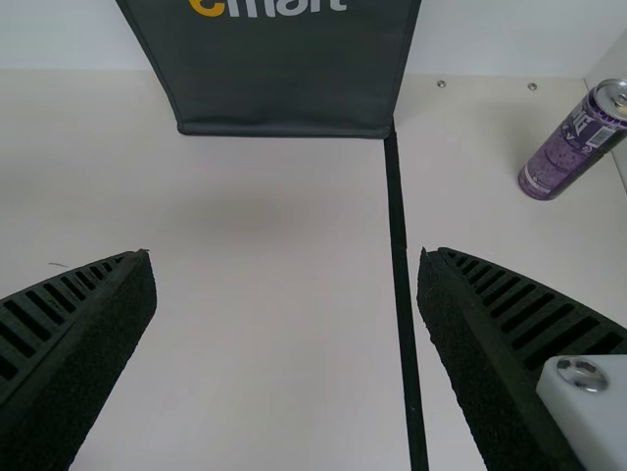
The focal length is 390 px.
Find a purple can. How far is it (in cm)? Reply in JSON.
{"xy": [571, 144], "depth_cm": 41.0}
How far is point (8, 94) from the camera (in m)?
0.558
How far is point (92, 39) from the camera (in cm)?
53.8
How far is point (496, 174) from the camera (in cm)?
51.5
